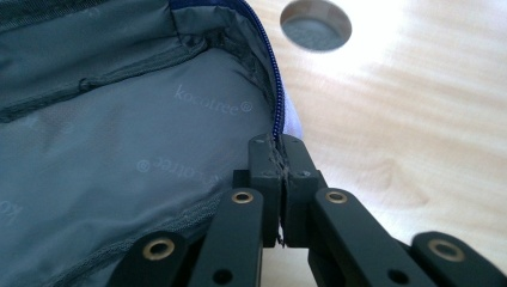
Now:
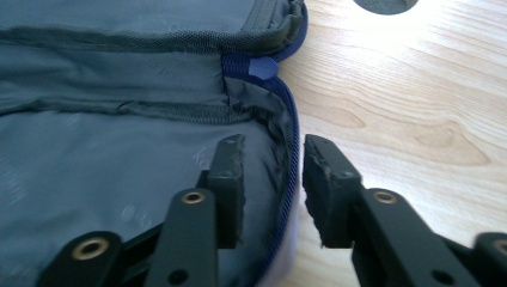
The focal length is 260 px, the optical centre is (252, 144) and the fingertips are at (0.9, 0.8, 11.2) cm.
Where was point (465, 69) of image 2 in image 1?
[398, 105]
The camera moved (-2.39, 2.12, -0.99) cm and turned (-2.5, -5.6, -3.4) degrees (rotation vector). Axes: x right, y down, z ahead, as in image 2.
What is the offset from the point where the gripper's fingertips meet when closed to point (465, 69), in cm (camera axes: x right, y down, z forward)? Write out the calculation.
Match in image 1: (398, 105)
Lens distortion: small
Corrected for the turn = (398, 105) rotated by (2.5, 5.6, 3.4) degrees = (437, 101)
Shift in y = 101 - 69 = 32 px
Pixels from centre = 101 - 144 = -43 px
Depth = (focal length * move down - pixels from centre * move ahead) / shift = (260 * 2.12 - (-43) * (-0.99)) / 32 = (551.2 - 42.57) / 32 = 508.63 / 32 = 15.9 cm
Right of the camera ~ 13.2 cm
Down from the camera ~ -4.6 cm
Offset = (right, down, depth) - fingertips = (13.2, -4.6, 15.9) - (0.9, 0.8, 11.2) = (12.3, -5.4, 4.7) cm
Between the fingers? no
